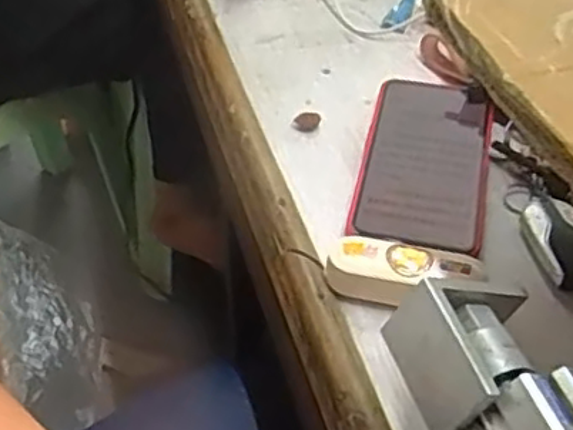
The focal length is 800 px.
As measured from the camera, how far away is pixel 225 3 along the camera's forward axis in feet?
2.154

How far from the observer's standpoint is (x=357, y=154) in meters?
0.536

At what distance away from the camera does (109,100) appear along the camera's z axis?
1148mm

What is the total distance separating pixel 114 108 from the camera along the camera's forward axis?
45.42 inches

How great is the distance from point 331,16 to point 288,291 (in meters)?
0.271

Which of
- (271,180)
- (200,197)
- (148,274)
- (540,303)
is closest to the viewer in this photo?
(540,303)

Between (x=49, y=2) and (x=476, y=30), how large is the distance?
0.702m

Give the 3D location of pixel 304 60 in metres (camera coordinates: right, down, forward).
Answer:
(0.013, -0.114, 0.605)

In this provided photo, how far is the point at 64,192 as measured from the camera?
5.052ft

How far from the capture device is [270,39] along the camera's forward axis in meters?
0.625

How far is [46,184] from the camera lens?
1.559 metres

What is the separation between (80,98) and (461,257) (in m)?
0.840

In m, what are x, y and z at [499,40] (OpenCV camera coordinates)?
(0.099, -0.081, 0.389)

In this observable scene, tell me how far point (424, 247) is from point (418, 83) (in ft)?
0.565

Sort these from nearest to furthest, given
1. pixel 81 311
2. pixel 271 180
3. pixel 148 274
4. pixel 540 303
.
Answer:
pixel 540 303 < pixel 271 180 < pixel 81 311 < pixel 148 274

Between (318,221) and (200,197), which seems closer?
(318,221)

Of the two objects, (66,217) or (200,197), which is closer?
(200,197)

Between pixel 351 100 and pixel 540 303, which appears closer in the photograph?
pixel 540 303

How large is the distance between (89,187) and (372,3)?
0.965m

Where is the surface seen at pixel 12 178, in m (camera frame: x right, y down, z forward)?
(-0.546, -0.073, 1.583)

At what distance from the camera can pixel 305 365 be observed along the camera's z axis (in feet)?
1.526

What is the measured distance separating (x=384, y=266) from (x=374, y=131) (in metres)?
0.143

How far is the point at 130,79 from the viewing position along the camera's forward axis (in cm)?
102.1
